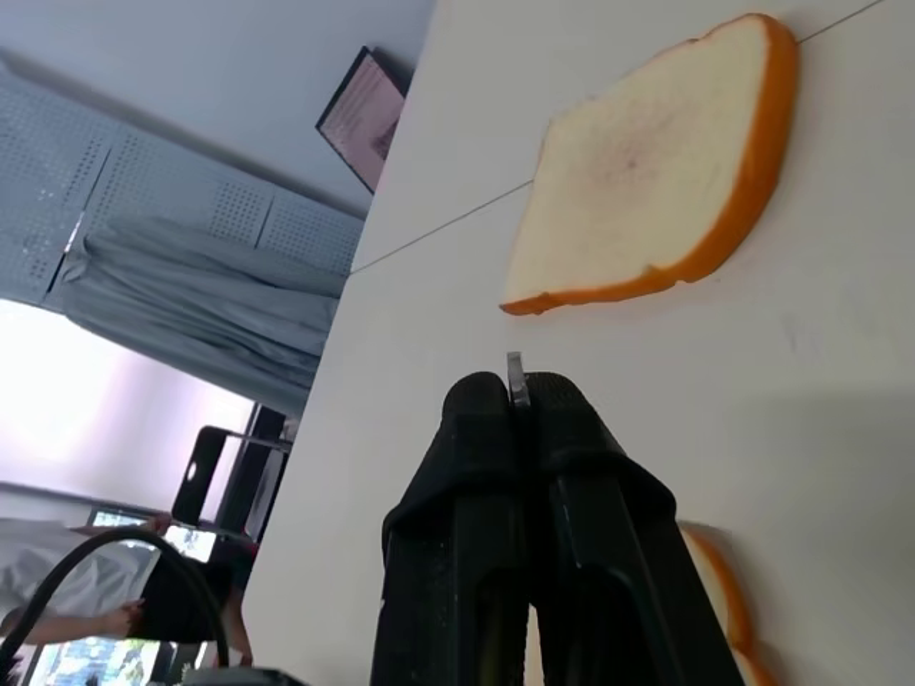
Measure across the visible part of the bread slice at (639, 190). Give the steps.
True size ≈ 13.9 cm
Endpoints: (509, 272), (793, 96)
Apparent size = √((793 - 509)² + (272 - 96)²) = 334 px
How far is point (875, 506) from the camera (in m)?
0.121
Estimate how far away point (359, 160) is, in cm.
115.5
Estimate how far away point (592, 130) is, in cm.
25.6
